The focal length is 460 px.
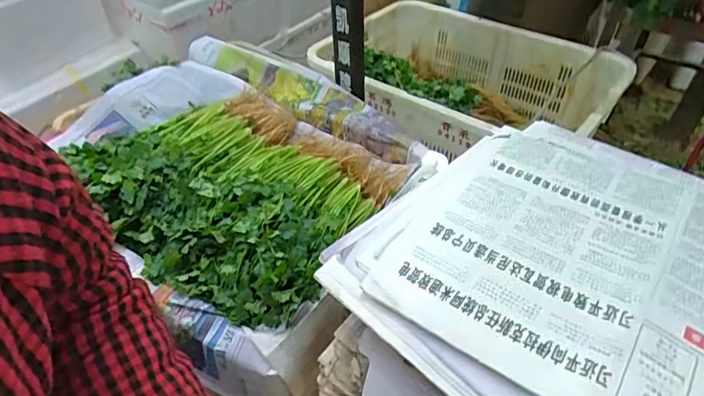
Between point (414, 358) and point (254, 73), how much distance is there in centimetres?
66.5

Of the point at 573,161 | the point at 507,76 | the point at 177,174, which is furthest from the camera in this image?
the point at 507,76

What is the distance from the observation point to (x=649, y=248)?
395 millimetres

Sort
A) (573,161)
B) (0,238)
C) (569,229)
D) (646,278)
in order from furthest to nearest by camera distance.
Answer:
(573,161), (569,229), (646,278), (0,238)

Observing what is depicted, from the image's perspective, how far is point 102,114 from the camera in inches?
30.42

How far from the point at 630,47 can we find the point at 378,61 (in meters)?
1.047

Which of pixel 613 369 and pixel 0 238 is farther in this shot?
pixel 613 369

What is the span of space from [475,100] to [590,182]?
701 millimetres

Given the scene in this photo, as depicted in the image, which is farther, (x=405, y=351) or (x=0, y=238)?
(x=405, y=351)

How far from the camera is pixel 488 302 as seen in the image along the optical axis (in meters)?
0.360

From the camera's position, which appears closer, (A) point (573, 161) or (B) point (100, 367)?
(B) point (100, 367)

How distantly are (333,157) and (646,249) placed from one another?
41.7 cm

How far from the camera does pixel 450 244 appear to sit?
0.402m

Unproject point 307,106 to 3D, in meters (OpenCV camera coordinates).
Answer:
(-0.079, -0.161, 0.810)

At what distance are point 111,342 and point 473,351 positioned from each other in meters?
0.267

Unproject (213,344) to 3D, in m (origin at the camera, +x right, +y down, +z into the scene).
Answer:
(-0.152, 0.161, 0.503)

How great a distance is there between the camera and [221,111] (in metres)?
0.734

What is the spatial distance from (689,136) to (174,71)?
2.243m

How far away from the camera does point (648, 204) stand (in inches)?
16.88

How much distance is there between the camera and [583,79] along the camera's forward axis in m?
1.106

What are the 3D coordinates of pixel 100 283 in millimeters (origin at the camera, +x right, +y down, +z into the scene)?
(-192, 65, 351)

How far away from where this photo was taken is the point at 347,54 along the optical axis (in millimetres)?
800

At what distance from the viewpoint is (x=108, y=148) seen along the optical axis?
639mm
